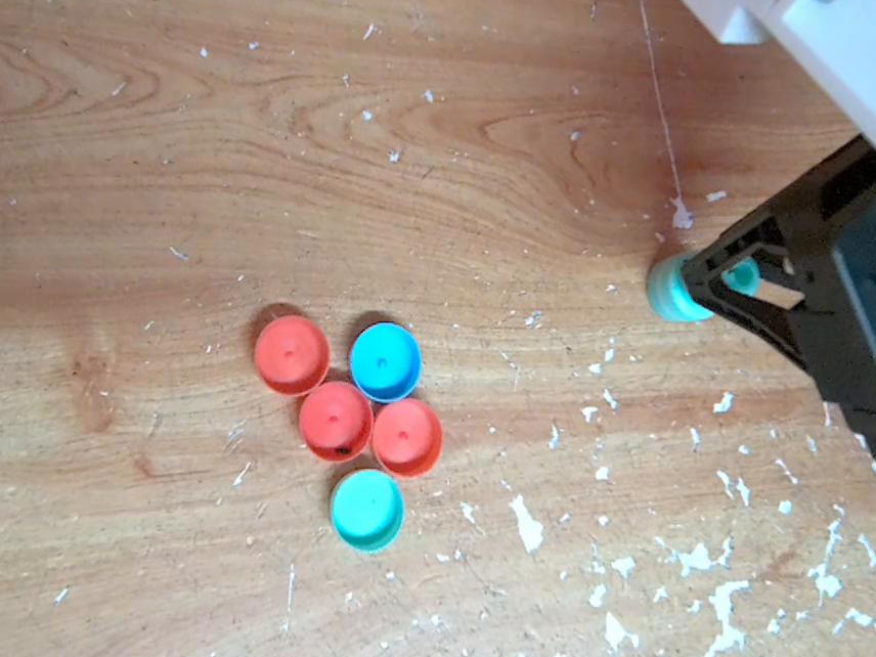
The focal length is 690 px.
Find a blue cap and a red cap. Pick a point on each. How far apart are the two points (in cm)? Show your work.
Blue cap: pixel (388, 351), depth ≈ 25.3 cm
Red cap: pixel (408, 436), depth ≈ 25.2 cm
Difference across the image ≈ 3.0 cm
Depth difference = 25.3 − 25.2 = 0.1 cm
Straight-line distance = √(difference across the image² + depth difference²) = √(3.0² + 0.1²) = 3.0 cm
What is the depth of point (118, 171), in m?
0.241
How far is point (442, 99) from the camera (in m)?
0.272
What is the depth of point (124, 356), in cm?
23.5
